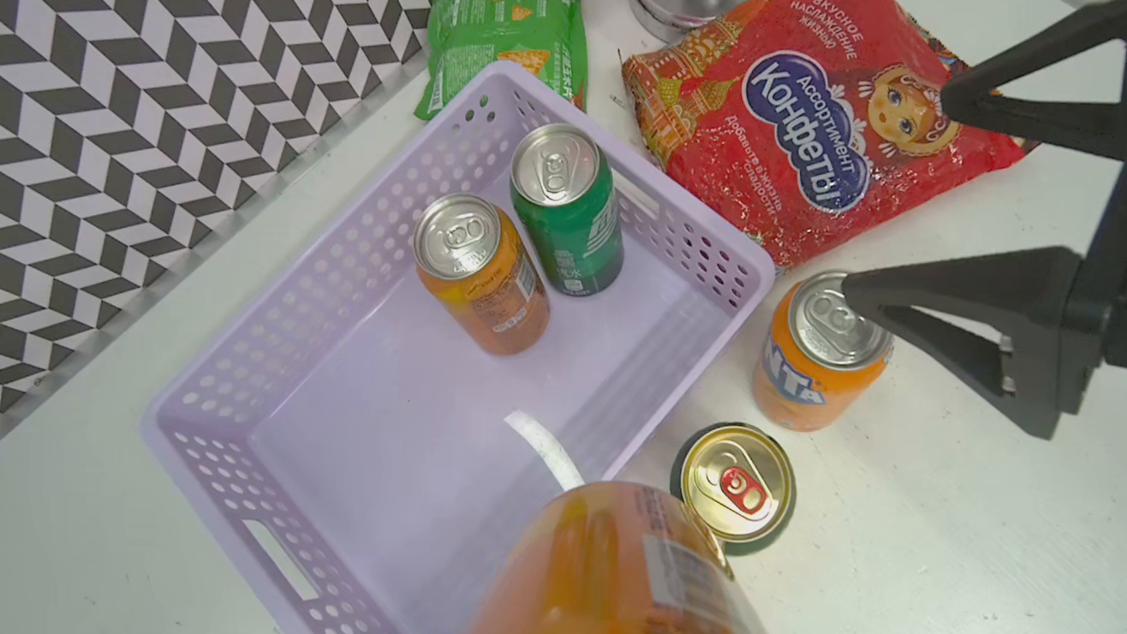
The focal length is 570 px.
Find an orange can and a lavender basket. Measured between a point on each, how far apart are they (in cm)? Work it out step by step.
Orange can: at (827, 348), depth: about 30.7 cm
Lavender basket: at (330, 437), depth: about 44.2 cm
Gap in the image plane: about 33.0 cm
Depth gap = 44.2 - 30.7 = 13.5 cm
Straight-line distance = sqrt(gap in the image plane^2 + depth gap^2) = sqrt(33.0^2 + 13.5^2) = 35.7 cm
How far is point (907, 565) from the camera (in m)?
0.37
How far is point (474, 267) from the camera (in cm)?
34.3
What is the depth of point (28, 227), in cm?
41.7
